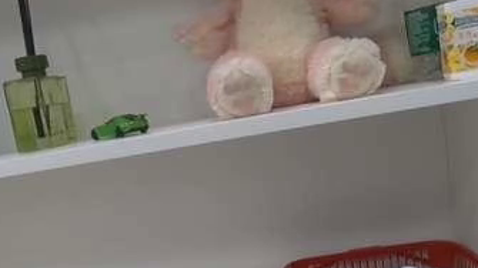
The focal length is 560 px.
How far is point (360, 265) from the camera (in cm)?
81.8
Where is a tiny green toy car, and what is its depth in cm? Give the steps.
Pixel: (124, 124)
Edges: (92, 132), (148, 120)
Size in pixels = √((148 - 92)² + (132 - 120)²) = 57 px
True size ≈ 7.0 cm
Depth = focal length × true size / size in pixels = 560 × 7.0 / 57 = 68.8 cm
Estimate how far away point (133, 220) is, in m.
0.853
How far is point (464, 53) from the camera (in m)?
0.568
